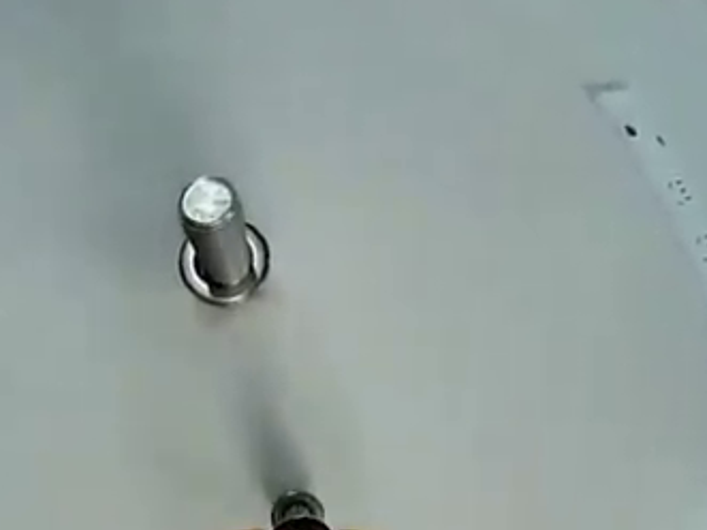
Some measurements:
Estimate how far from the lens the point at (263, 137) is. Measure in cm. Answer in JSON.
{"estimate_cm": 21.8}
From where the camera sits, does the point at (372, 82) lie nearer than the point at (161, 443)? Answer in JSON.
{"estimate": false}
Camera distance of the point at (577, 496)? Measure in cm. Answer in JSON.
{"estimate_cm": 17.9}
